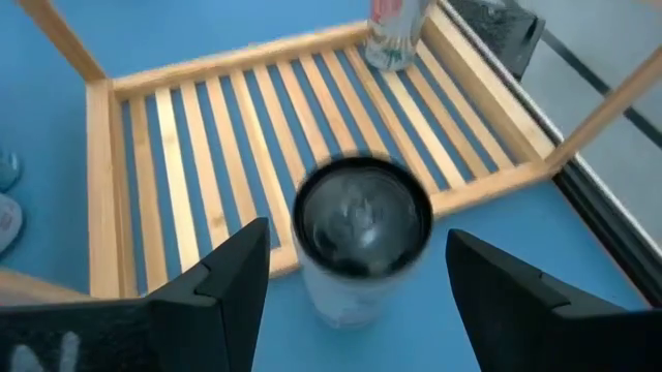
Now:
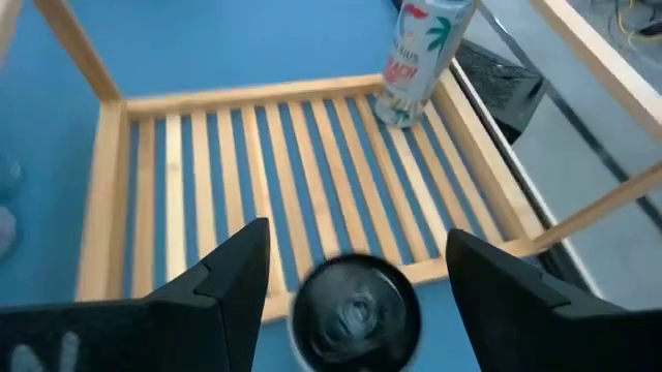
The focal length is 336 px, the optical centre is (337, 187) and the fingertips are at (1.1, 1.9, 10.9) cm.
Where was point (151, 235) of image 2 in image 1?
[156, 207]
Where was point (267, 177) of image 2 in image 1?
[265, 136]
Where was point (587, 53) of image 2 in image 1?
out of view
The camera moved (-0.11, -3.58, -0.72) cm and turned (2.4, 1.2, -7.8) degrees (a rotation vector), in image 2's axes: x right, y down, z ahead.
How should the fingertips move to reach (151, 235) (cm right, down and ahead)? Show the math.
In image 1: (156, 207)
Lens distortion: small
Without the rotation = (156, 207) rotated by (-2.4, -1.2, 7.8) degrees = (144, 196)
Parallax in y = 196 - 235 = -39 px
Pixels from centre = 196 - 187 = 9 px
Depth = (focal length * move down - pixels from centre * move ahead) / parallax = (336 * (-3.58) - 9 * (-0.72)) / (-39) = (-1202.88 - (-6.48)) / (-39) = -1196.4 / (-39) = 30.7 cm
Right of the camera ≈ -17.2 cm
Down from the camera ≈ 4.4 cm
Offset = (right, down, depth) - fingertips = (-17.2, 4.4, 30.7) - (1.1, 1.9, 10.9) = (-18.3, 2.5, 19.8) cm
Between the fingers? no
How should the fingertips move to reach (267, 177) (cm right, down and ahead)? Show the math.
In image 1: (265, 136)
Lens distortion: small
Without the rotation = (265, 136) rotated by (-2.4, -1.2, 7.8) degrees = (265, 140)
Parallax in y = 140 - 177 = -37 px
Pixels from centre = 140 - 187 = -47 px
Depth = (focal length * move down - pixels from centre * move ahead) / parallax = (336 * (-3.58) - (-47) * (-0.72)) / (-37) = (-1202.88 - 33.84) / (-37) = -1236.72 / (-37) = 33.4 cm
Right of the camera = (x - centre x) * depth / focal length = (267 - 337) * 33.4 / 336 = -7.0 cm
Down from the camera = (y - centre y) * depth / focal length = (177 - 187) * 33.4 / 336 = -1.0 cm
Offset = (right, down, depth) - fingertips = (-7.0, -1.0, 33.4) - (1.1, 1.9, 10.9) = (-8.1, -2.9, 22.5) cm
Between the fingers? no
